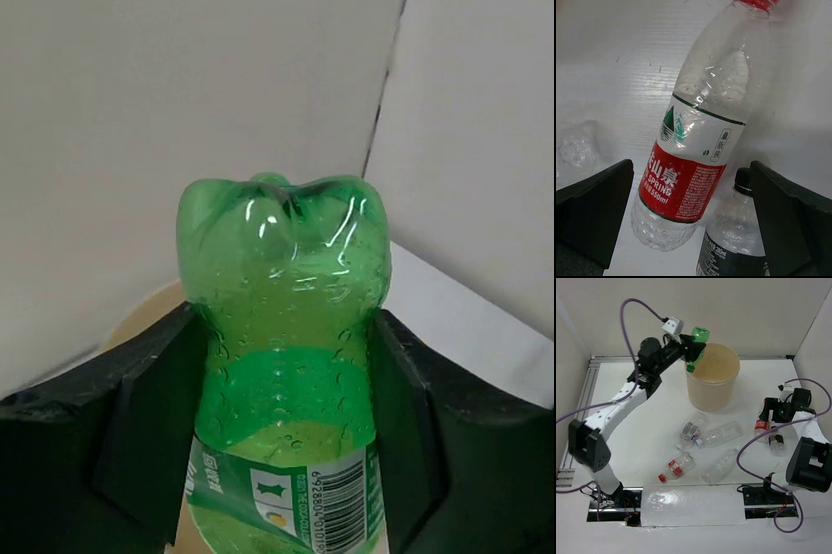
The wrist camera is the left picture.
From this vantage point, how far off is the bin at <140, 318> in metres? No need to be exact. Tell me briefly. Answer: Around 0.36 meters.
what depth is the green bottle at <283, 334> at
Use metres. No need to be exact. Tell me briefly. Answer: 0.12 meters or so.
Tell me whether the bin at <140, 318> sits left of the fingers. (Y/N) Answer: Y.
